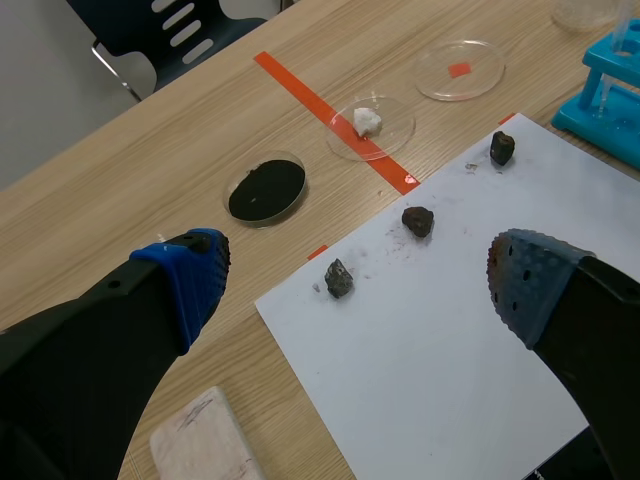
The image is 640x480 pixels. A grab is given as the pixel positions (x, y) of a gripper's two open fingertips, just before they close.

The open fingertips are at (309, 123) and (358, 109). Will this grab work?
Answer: No

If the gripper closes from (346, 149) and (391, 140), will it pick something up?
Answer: No

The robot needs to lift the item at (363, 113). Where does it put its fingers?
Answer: [[344, 130], [390, 118]]

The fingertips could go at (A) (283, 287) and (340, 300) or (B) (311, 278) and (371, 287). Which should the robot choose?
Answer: B

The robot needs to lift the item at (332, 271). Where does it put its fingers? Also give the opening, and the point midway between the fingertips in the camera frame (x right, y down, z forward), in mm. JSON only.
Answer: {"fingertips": [[321, 270], [360, 295]], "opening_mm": 41, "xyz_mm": [14, 28, 318]}

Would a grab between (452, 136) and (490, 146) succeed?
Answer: No

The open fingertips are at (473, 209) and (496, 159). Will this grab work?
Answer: No

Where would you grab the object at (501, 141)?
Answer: [[477, 150], [525, 157]]

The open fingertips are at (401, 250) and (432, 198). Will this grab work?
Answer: Yes

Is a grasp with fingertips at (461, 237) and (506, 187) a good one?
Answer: No

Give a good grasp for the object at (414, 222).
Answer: [[391, 227], [445, 220]]

